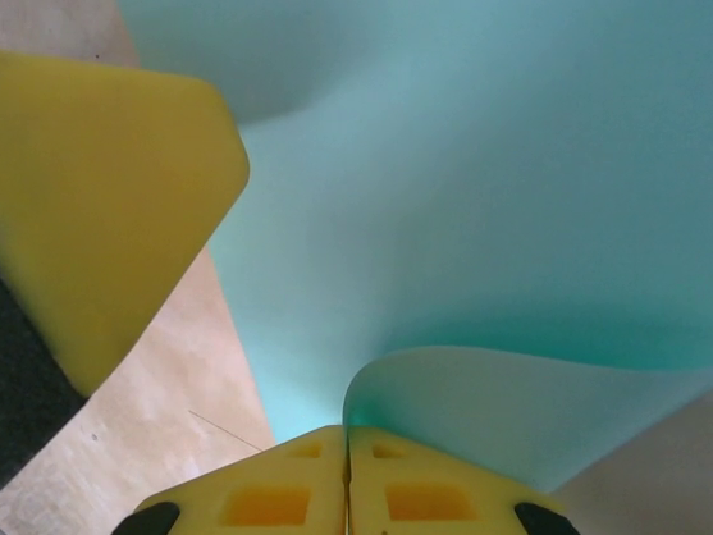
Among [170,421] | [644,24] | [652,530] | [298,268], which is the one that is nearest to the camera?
[644,24]

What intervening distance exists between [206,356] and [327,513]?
76 mm

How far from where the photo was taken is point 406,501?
0.072 m

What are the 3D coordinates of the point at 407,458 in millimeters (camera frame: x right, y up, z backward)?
(8, -29, -76)

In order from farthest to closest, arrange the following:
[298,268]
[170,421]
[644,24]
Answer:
[170,421], [298,268], [644,24]

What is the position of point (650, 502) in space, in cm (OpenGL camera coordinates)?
(4.3, -3.4, -7.4)

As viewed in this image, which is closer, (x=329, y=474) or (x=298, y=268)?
(x=329, y=474)

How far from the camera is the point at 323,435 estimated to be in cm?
8.4

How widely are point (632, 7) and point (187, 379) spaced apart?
0.129 meters

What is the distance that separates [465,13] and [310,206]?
4.1 centimetres

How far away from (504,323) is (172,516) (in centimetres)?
5.4

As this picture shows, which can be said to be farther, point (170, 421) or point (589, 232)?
point (170, 421)

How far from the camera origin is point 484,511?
0.062m

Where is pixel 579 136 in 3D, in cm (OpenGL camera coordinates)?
(2.7, 1.6, -6.2)

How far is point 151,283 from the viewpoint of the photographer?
0.201ft

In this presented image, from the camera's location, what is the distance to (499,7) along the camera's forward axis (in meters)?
0.061

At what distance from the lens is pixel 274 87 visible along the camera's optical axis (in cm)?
8.5

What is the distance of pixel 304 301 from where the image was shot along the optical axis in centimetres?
10.1

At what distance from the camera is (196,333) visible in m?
0.128

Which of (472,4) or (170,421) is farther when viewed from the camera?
(170,421)

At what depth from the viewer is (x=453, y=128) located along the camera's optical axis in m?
0.070
